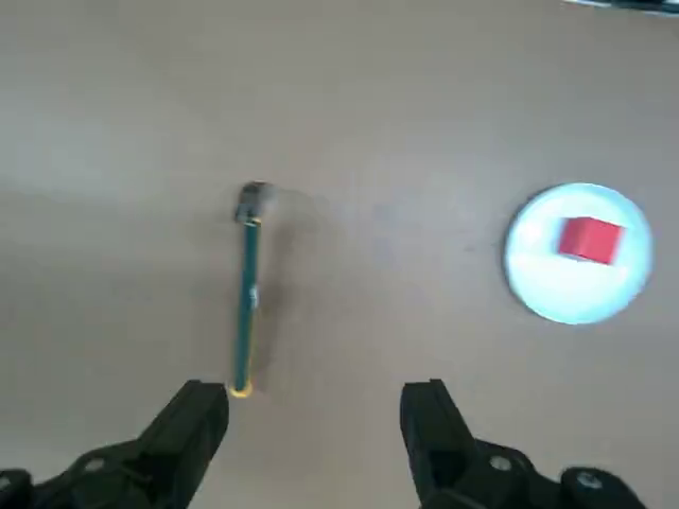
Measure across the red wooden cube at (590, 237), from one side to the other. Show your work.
True span ~ 5.1 cm
Opposite edges: (585, 259), (595, 219)
Span in the image = sqrt((595 - 585)**2 + (259 - 219)**2) = 41 px
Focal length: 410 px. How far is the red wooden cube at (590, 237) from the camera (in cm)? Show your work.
Distance from the camera = focal length * true span / span in the image = 410 * 5.1 / 41 = 51.0 cm
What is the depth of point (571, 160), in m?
0.536
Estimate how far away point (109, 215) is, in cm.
54.9
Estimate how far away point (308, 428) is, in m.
0.576
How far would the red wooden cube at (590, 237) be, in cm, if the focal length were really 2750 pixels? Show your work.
Distance from the camera = focal length * true span / span in the image = 2750 * 5.1 / 41 = 342.1 cm
